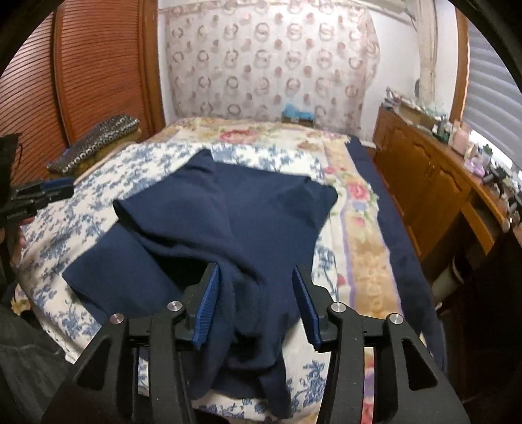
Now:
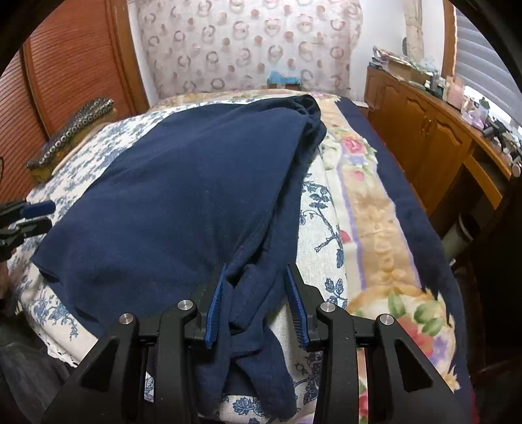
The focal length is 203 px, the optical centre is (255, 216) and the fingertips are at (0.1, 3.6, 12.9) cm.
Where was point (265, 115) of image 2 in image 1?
[285, 182]
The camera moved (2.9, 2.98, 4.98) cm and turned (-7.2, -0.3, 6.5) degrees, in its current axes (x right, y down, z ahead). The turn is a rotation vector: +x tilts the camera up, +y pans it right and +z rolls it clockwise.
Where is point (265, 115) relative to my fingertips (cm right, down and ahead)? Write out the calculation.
Match in image 1: (285, 182)
Lens distortion: too large to triangulate
Depth by eye ≈ 20.5 cm
Right of the camera ≈ 1.1 cm
Down from the camera ≈ -11.2 cm
From the fingertips = (right, down, depth) - fingertips = (1.1, -11.2, 20.5) - (0.1, 3.6, 12.9) = (1.0, -14.8, 7.6) cm
Would closing now pinch that exact spot? no
